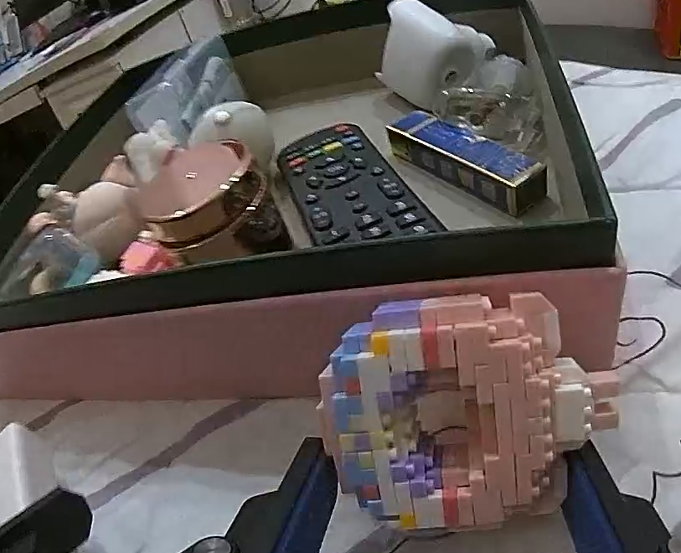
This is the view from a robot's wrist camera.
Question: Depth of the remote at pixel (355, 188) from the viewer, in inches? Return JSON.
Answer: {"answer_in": 8}

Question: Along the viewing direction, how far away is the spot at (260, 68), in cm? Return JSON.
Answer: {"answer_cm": 32}

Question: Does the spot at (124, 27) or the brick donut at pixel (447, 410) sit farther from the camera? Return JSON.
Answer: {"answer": "spot at (124, 27)"}

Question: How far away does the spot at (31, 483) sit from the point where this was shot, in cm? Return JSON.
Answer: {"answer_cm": 14}

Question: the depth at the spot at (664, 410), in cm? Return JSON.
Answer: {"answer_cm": 12}

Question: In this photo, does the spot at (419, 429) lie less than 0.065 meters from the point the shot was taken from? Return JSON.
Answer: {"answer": false}

